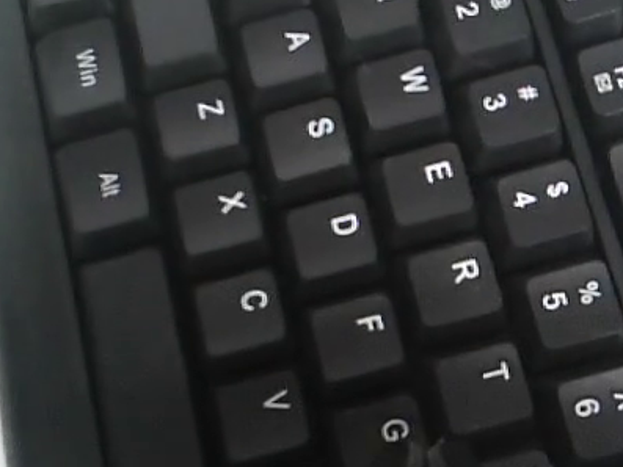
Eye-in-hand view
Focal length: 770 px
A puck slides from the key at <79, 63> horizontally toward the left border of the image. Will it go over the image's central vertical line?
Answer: no
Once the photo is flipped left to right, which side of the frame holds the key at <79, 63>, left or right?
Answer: right
